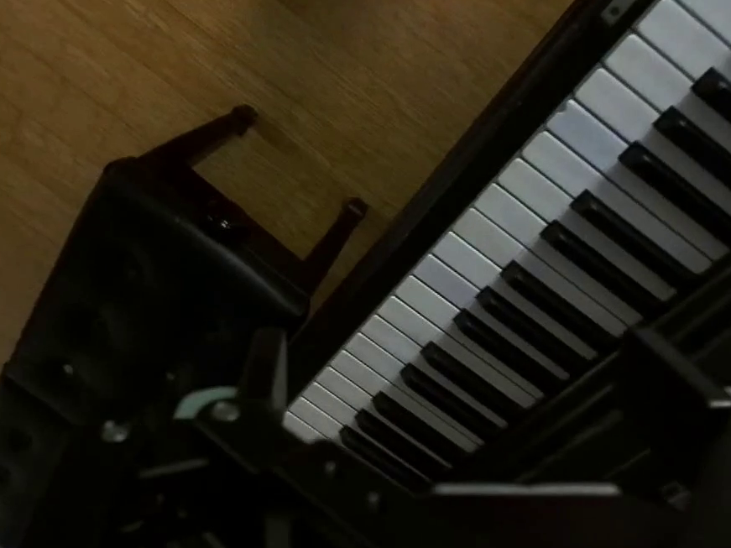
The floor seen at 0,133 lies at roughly 1425 mm from the camera.
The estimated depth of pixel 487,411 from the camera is 513 mm.
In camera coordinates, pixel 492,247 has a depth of 448 mm.
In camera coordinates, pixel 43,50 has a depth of 1303 mm.
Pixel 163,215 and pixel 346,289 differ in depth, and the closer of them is pixel 346,289.
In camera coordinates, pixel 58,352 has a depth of 1004 mm.
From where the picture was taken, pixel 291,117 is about 1244 mm away.
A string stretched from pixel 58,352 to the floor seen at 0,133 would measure 719 mm.
